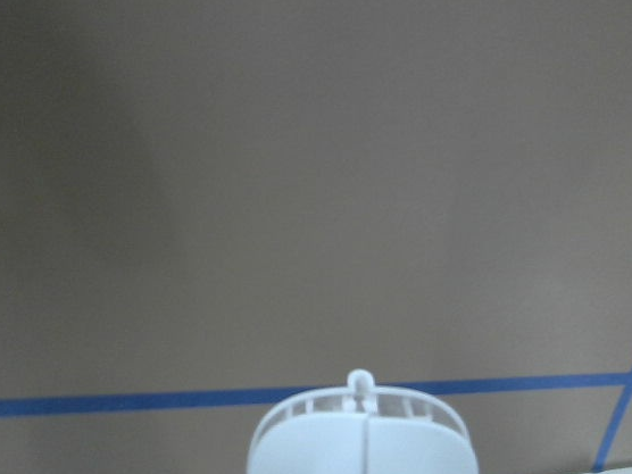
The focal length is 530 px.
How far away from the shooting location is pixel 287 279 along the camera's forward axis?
26.6 centimetres

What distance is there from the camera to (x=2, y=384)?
24.5 cm

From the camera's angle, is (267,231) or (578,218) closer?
(267,231)

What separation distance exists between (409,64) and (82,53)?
0.462ft

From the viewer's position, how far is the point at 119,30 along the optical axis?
211 mm

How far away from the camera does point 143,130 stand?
22.5 cm

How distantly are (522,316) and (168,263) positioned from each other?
209mm

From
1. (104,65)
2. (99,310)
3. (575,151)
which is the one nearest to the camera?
(104,65)

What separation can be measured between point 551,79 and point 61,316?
10.44 inches

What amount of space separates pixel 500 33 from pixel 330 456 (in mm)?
212

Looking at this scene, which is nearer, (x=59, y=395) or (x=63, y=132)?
(x=63, y=132)

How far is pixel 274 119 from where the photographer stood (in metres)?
0.238

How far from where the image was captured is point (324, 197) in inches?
10.11

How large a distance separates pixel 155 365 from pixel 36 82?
139 millimetres

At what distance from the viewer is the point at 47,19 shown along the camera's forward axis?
203 mm

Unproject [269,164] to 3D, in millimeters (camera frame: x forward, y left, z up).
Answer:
(244, 21, 34)

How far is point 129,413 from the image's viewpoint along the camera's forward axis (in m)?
0.267

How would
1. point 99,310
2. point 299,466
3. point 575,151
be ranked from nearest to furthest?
point 299,466 < point 99,310 < point 575,151

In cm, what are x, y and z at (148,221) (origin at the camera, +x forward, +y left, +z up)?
(23.9, 7.6, 0.7)

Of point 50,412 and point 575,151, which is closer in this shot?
point 50,412

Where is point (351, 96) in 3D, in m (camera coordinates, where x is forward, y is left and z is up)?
(0.244, -0.016, 0.065)

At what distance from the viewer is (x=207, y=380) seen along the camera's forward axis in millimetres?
273

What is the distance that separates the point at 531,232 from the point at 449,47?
11.5 centimetres
